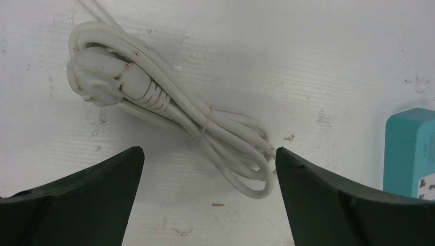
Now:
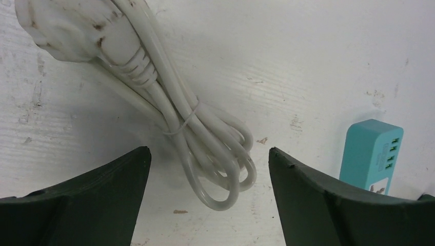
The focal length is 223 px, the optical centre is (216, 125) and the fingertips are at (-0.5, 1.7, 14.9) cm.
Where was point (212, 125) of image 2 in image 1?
[230, 128]
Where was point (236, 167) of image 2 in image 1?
[264, 161]
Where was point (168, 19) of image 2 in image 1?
[191, 43]
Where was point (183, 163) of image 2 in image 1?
[213, 162]
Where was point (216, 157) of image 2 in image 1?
[242, 155]
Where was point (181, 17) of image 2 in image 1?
[202, 39]
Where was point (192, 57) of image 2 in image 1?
[214, 70]
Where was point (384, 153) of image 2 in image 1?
[432, 143]
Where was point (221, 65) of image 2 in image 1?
[242, 74]
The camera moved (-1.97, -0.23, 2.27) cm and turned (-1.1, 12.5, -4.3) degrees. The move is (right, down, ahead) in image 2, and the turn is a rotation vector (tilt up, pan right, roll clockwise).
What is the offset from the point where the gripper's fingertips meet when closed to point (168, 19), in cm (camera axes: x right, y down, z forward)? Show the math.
In image 1: (191, 43)
Lens distortion: small
With the camera's turn undone = (191, 43) rotated by (1.1, -12.5, 4.3) degrees = (146, 30)
Shift in x = 146 - 168 = -22 px
Pixels from centre = 146 - 216 = -70 px
Depth = (focal length * move right - pixels from centre * move ahead) / shift = (223 * (-1.97) - (-70) * 2.27) / (-22) = (-439.31 - (-158.9)) / (-22) = -280.41 / (-22) = 12.7 cm
Right of the camera = (x - centre x) * depth / focal length = (168 - 216) * 12.7 / 223 = -2.7 cm
Down from the camera = (y - centre y) * depth / focal length = (19 - 125) * 12.7 / 223 = -6.0 cm
From the fingertips = (right, down, depth) - fingertips = (-2.7, -6.0, 12.7) - (-0.5, 1.7, 14.9) = (-2.2, -7.7, -2.2) cm
Between the fingers? no
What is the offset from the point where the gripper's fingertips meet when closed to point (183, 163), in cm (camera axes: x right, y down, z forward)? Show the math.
In image 1: (213, 162)
Lens distortion: small
With the camera's turn undone = (213, 162) rotated by (1.1, -12.5, 4.3) degrees = (161, 156)
Shift in x = 161 - 183 = -22 px
Pixels from centre = 161 - 216 = -55 px
Depth = (focal length * move right - pixels from centre * move ahead) / shift = (223 * (-1.97) - (-55) * 2.27) / (-22) = (-439.31 - (-124.85)) / (-22) = -314.46 / (-22) = 14.3 cm
Right of the camera = (x - centre x) * depth / focal length = (183 - 216) * 14.3 / 223 = -2.1 cm
Down from the camera = (y - centre y) * depth / focal length = (163 - 125) * 14.3 / 223 = 2.4 cm
From the fingertips = (right, down, depth) - fingertips = (-2.1, 2.4, 14.3) - (-0.5, 1.7, 14.9) = (-1.6, 0.7, -0.6) cm
Between the fingers? yes
